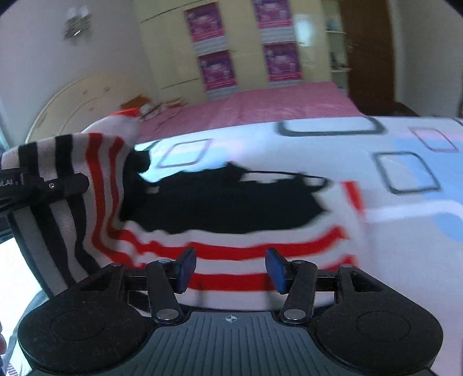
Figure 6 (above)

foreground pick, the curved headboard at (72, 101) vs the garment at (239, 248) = the garment
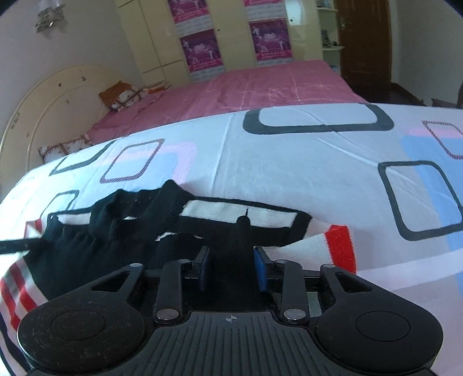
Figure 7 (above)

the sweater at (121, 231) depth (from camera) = 219 millimeters
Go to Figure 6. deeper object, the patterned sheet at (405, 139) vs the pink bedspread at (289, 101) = the pink bedspread
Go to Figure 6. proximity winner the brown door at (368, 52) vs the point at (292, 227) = the point at (292, 227)
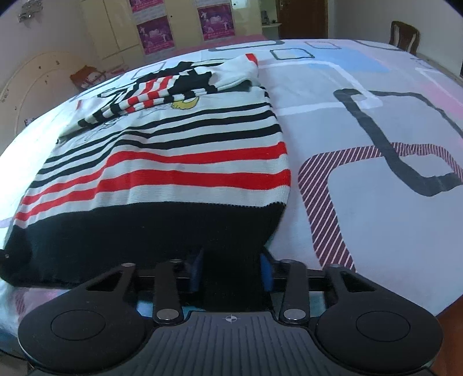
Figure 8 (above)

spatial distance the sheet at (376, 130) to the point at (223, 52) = 520 millimeters
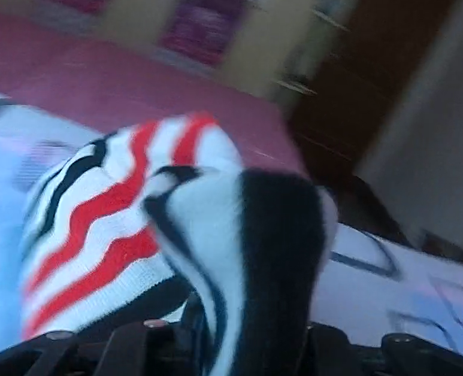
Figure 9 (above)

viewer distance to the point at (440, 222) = 2653 millimeters
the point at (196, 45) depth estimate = 2434 millimeters
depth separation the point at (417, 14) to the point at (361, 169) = 614 millimeters
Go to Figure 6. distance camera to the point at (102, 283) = 71 millimeters
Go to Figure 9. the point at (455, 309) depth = 567 millimeters
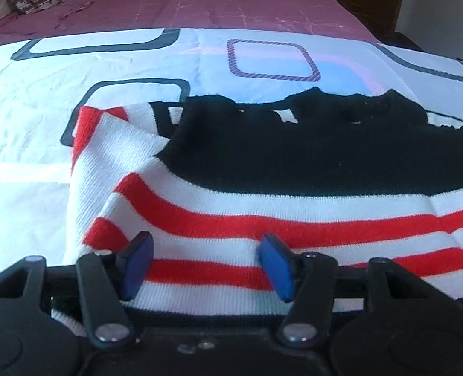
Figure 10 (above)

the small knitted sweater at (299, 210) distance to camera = 182 millimeters
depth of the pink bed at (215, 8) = 1204 millimeters
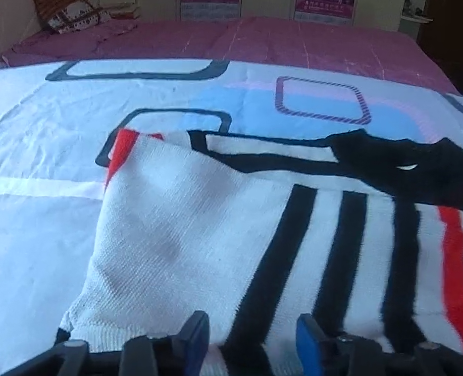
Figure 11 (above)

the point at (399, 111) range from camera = 409 millimeters
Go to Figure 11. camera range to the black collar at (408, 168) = 299 millimeters
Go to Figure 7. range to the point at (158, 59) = 1935 millimeters
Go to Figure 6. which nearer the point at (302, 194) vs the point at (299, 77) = the point at (302, 194)
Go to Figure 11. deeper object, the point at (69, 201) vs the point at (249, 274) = the point at (69, 201)
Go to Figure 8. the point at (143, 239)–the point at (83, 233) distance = 76 millimeters
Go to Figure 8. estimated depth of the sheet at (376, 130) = 230 millimeters
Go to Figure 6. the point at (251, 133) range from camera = 432 millimeters
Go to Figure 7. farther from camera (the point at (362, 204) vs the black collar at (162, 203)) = the black collar at (162, 203)
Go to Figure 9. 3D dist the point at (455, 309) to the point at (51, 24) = 2383 millimeters
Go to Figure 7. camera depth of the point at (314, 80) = 1070 millimeters
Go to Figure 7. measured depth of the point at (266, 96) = 983 millimeters
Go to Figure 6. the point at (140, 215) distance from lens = 277 millimeters
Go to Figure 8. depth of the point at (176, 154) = 239 millimeters
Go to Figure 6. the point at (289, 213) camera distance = 227 millimeters
